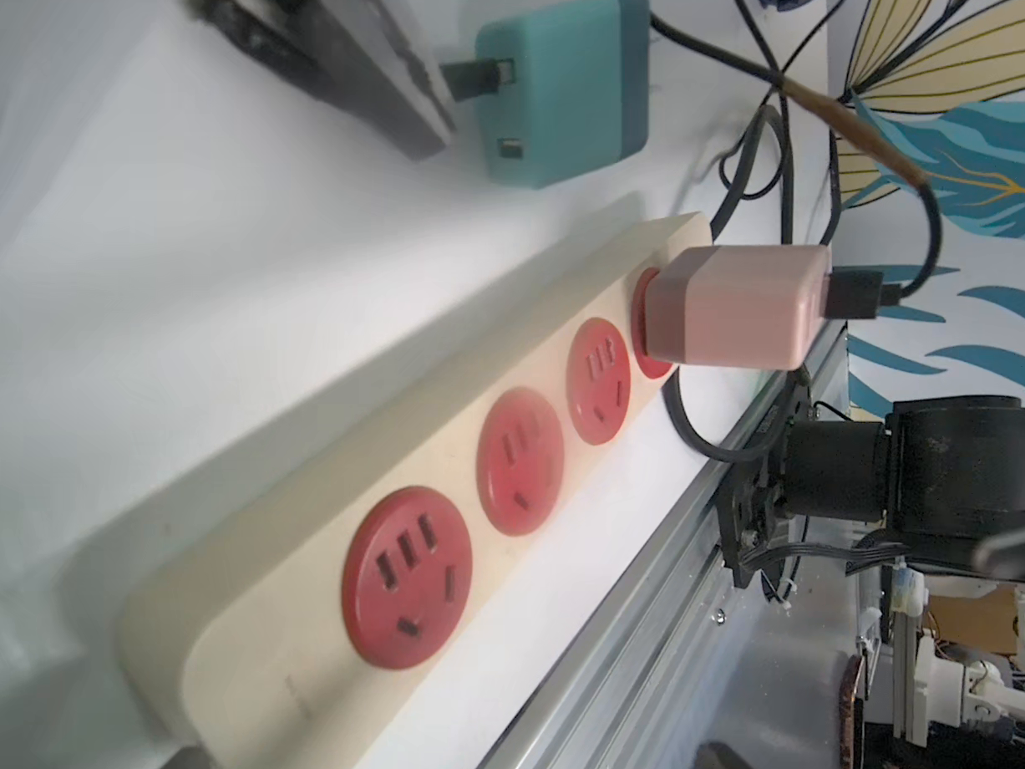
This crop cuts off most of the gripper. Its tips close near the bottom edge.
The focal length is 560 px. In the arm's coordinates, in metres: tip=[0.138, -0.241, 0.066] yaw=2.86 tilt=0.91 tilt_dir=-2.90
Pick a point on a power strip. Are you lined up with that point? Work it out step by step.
Power strip: pixel (281, 640)
Where the gripper would land if it went straight down: (347, 707)
Error right in the picture ≈ -0.014 m
Error up in the picture ≈ 0.017 m
Picture right, in the arm's axes = (cos(yaw), sin(yaw)) = (cos(2.86), sin(2.86)) = (-0.961, 0.278)
Picture up, in the arm's axes = (-sin(yaw), cos(yaw)) = (-0.278, -0.961)
Move = error right × picture right + error up × picture up = -0.014 × (-0.961, 0.278) + 0.017 × (-0.278, -0.961) = (0.009, -0.020) m
New position = tip + move = (0.138, -0.241) + (0.009, -0.020) = (0.147, -0.261) m
Length of the move = √(0.009² + (-0.020)²) = 0.022 m
Lined up (within 0.02 m)? 0.022 ≥ 0.02, so no
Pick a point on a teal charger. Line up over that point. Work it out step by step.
Teal charger: pixel (565, 110)
Where the gripper would land if it went straight down: (347, 707)
Error right in the picture ≈ 0.073 m
Error up in the picture ≈ 0.133 m
Picture right, in the arm's axes = (cos(yaw), sin(yaw)) = (cos(2.86), sin(2.86)) = (-0.961, 0.278)
Picture up, in the arm's axes = (-sin(yaw), cos(yaw)) = (-0.278, -0.961)
Move = error right × picture right + error up × picture up = 0.073 × (-0.961, 0.278) + 0.133 × (-0.278, -0.961) = (-0.107, -0.108) m
New position = tip + move = (0.138, -0.241) + (-0.107, -0.108) = (0.031, -0.349) m
Length of the move = √((-0.107)² + (-0.108)²) = 0.152 m
Already lined up (within 0.02 m)? 0.152 ≥ 0.02, so no
